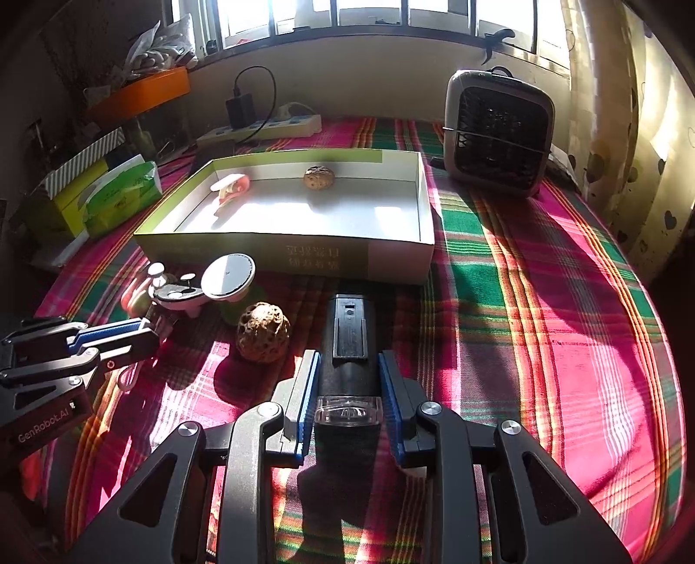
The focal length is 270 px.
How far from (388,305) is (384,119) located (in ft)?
1.57

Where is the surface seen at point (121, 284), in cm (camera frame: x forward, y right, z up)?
(19.2, -21.7, 0.6)

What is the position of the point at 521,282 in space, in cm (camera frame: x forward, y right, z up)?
(16.7, 13.0, 0.6)

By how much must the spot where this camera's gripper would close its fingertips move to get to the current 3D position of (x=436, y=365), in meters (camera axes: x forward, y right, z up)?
(0.005, 0.048, -0.003)

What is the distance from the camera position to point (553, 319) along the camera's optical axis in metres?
0.14

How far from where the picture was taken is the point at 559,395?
0.363 ft

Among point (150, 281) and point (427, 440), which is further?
point (150, 281)

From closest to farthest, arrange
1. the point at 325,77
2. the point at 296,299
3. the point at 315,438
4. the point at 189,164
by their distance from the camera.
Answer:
the point at 315,438, the point at 296,299, the point at 189,164, the point at 325,77

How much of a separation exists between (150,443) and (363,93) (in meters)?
0.62

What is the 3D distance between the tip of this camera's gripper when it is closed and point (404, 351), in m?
0.03

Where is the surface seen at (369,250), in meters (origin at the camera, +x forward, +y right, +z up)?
(0.153, 0.014, 0.024)

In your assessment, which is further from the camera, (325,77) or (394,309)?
(325,77)

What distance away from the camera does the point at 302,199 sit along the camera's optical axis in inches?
9.66

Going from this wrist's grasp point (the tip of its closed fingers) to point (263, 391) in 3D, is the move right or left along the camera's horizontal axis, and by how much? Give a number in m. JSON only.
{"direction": "left", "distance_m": 0.045}

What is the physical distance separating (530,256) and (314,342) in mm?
186

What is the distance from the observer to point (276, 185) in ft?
0.89

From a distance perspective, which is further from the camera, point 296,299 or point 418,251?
point 296,299

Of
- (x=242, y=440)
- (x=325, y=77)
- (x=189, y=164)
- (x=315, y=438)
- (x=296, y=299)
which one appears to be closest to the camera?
(x=242, y=440)

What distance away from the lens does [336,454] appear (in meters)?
0.11

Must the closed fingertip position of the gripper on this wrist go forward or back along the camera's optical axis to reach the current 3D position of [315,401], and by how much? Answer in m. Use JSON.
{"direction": "back", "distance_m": 0.032}

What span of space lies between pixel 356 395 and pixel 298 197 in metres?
0.21

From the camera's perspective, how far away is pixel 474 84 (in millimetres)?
176

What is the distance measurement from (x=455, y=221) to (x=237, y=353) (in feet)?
0.66

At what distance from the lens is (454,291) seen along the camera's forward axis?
0.17 meters

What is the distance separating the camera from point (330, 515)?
0.287 feet

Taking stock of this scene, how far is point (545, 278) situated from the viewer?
168 millimetres

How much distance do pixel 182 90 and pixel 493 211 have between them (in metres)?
0.68
